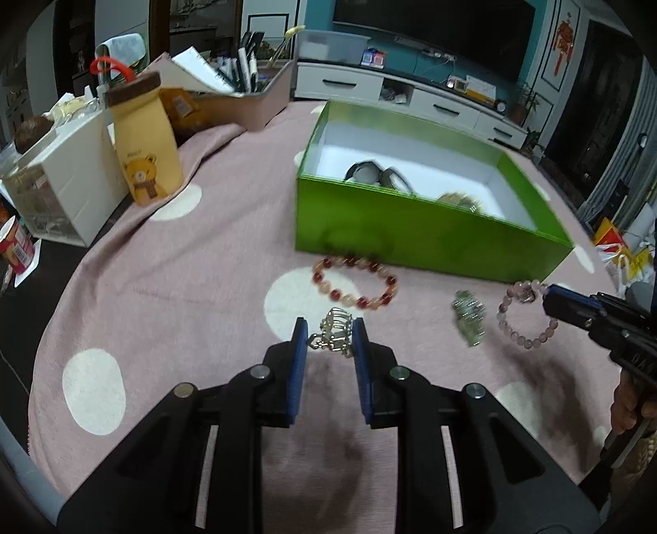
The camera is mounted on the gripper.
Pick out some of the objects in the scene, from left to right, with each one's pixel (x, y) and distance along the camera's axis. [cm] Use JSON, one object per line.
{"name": "yellow bear bottle", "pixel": [145, 146], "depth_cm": 18.3}
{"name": "white TV cabinet", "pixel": [315, 80], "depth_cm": 144.0}
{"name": "red beaded bracelet", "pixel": [324, 287], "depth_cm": 18.9}
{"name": "green box", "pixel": [334, 216], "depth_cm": 17.9}

